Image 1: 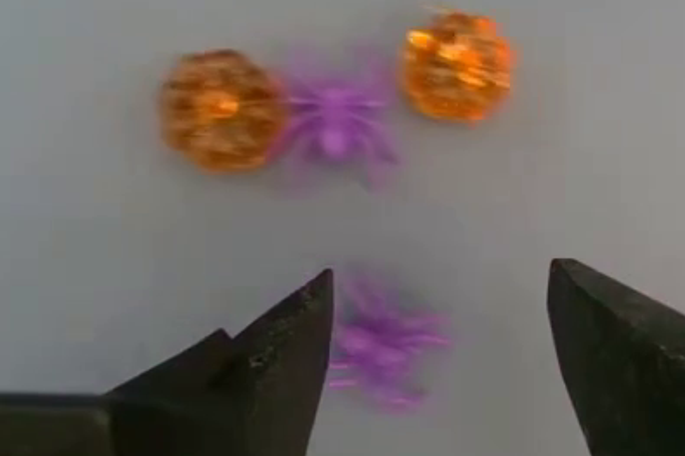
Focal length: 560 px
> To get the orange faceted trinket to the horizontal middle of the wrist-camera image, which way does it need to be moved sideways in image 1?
right
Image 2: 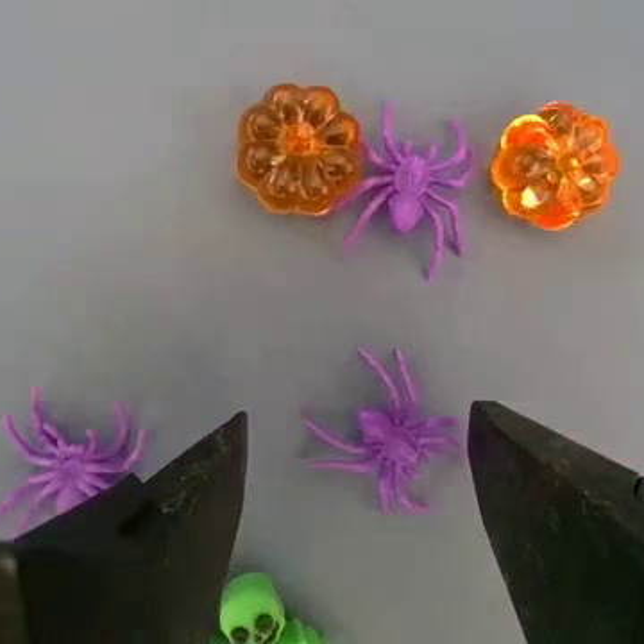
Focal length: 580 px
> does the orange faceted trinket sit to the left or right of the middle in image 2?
right
